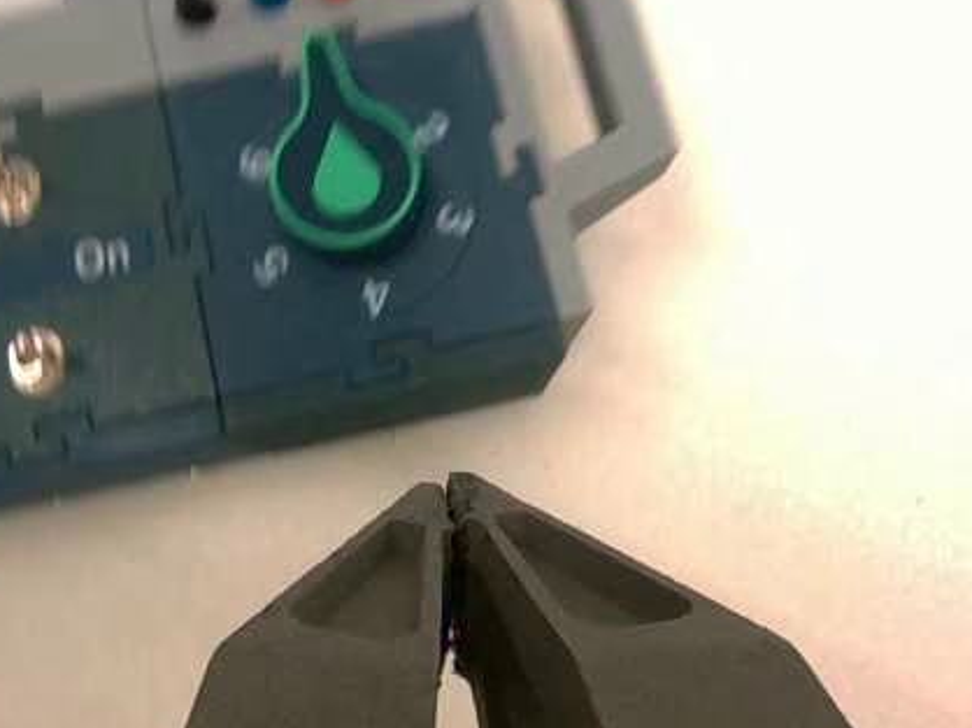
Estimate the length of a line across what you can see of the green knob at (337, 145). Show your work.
Physical size ≈ 3.9 cm
Opposite edges: (287, 131), (421, 168)
Size in the image = √((421 - 287)² + (168 - 131)²) = 139 px
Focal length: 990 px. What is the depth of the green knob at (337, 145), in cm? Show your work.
Distance from the camera = focal length · physical size / size in the image = 990 · 3.9 / 139 = 27.8 cm
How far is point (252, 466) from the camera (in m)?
0.366
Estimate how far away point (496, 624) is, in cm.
11.1
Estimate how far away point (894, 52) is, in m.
0.390
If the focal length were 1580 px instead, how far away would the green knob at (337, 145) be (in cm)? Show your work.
Distance from the camera = focal length · physical size / size in the image = 1580 · 3.9 / 139 = 44.3 cm
